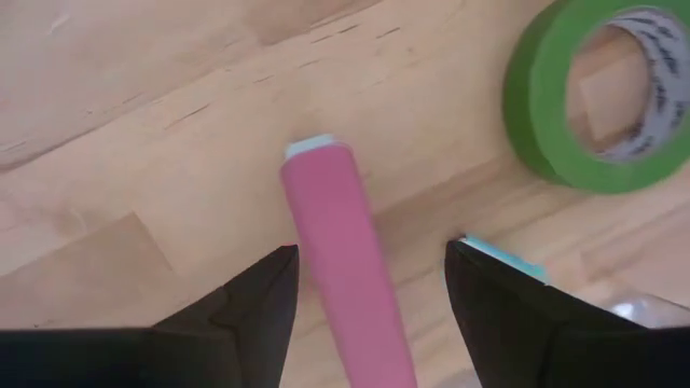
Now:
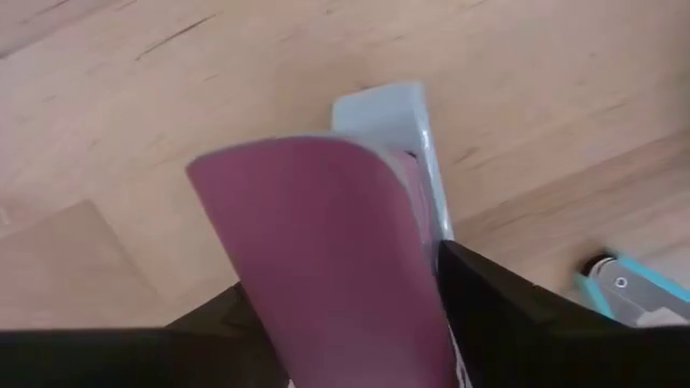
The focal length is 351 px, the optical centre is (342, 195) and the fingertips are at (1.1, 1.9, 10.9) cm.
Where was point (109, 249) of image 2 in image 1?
[144, 242]
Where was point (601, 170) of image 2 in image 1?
[452, 182]
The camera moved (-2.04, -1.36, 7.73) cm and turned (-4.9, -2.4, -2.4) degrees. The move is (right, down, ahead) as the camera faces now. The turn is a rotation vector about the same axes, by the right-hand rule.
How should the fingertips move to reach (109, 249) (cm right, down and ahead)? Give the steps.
Match in image 1: (144, 242)
Lens distortion: small
With the camera's turn undone = (144, 242) rotated by (4.9, 2.4, 2.4) degrees = (163, 203)
Shift in x = 163 − 109 = 54 px
Pixels from centre = 163 − 342 = -179 px
Depth = (focal length × move right − pixels from centre × move ahead) / shift = (351 × (-2.04) − (-179) × 7.73) / 54 = (-716.04 − (-1383.67)) / 54 = 667.63 / 54 = 12.4 cm
Right of the camera = (x − centre x) × depth / focal length = (109 − 342) × 12.4 / 351 = -8.2 cm
Down from the camera = (y − centre y) × depth / focal length = (249 − 195) × 12.4 / 351 = 1.9 cm
From the fingertips = (right, down, depth) − fingertips = (-8.2, 1.9, 12.4) − (1.1, 1.9, 10.9) = (-9.3, 0.0, 1.5) cm
If I closed now, would that point be between the fingertips? no
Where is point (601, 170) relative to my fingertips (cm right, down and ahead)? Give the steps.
Match in image 1: (452, 182)
Lens distortion: small
With the camera's turn undone = (452, 182) rotated by (4.9, 2.4, 2.4) degrees = (470, 156)
Shift in x = 470 − 601 = -131 px
Pixels from centre = 470 − 342 = 128 px
Depth = (focal length × move right − pixels from centre × move ahead) / shift = (351 × (-2.04) − 128 × 7.73) / (-131) = (-716.04 − 989.44) / (-131) = -1705.48 / (-131) = 13.0 cm
Right of the camera = (x − centre x) × depth / focal length = (601 − 342) × 13.0 / 351 = 9.6 cm
Down from the camera = (y − centre y) × depth / focal length = (170 − 195) × 13.0 / 351 = -0.9 cm
From the fingertips = (right, down, depth) − fingertips = (9.6, -0.9, 13.0) − (1.1, 1.9, 10.9) = (8.5, -2.8, 2.1) cm
If I closed now, would that point be between the fingertips? no
